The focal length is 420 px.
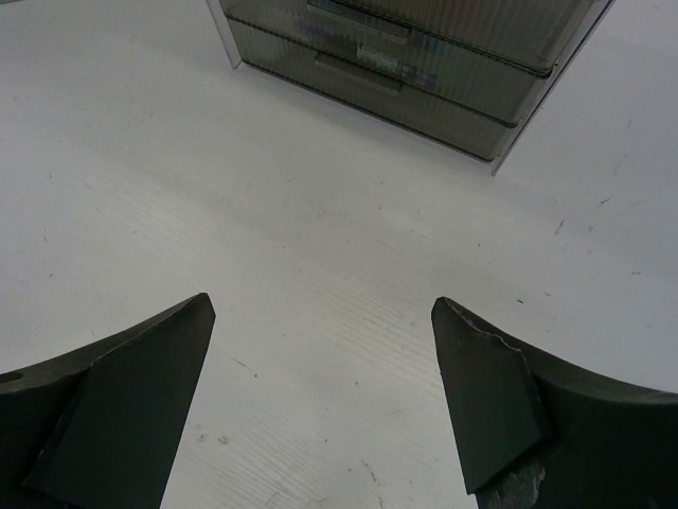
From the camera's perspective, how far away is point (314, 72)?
1.106 feet

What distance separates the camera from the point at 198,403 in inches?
11.57

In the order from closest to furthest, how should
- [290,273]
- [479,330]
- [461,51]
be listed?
[479,330]
[461,51]
[290,273]

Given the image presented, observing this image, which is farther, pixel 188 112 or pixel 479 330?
pixel 188 112

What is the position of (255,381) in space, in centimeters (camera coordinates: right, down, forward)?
(-6.0, 8.6, 29.7)

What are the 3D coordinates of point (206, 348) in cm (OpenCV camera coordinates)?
(-4.7, 3.1, 14.7)

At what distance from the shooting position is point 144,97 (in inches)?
14.63

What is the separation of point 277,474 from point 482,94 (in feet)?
0.94

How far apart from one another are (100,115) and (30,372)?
1.180 ft

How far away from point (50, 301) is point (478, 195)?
34.7 cm

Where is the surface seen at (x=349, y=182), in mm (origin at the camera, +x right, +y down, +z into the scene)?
(8, -64, 340)

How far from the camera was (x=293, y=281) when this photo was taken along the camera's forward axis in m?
0.32

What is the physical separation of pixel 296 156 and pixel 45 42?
278 mm

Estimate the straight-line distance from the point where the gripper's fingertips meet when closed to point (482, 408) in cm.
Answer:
6.7

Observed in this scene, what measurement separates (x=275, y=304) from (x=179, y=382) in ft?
0.63

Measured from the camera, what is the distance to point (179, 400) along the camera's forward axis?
0.12 m

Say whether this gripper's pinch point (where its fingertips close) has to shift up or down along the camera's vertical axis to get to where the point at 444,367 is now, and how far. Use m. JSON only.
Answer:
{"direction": "down", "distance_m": 0.019}

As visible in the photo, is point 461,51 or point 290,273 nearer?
point 461,51

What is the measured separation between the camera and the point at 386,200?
13.14 inches

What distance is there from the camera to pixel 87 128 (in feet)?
1.20

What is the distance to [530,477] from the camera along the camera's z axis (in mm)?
76

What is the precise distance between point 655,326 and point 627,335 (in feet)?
0.07

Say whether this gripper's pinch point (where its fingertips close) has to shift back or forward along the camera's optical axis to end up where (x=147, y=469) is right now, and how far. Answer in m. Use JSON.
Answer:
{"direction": "back", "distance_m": 0.047}

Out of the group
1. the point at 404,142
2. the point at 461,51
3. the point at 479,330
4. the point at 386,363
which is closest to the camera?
the point at 479,330

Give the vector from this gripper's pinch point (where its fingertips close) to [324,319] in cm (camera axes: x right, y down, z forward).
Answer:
(-0.5, 2.7, 15.9)

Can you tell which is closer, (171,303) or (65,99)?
(171,303)

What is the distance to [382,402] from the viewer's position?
0.950ft
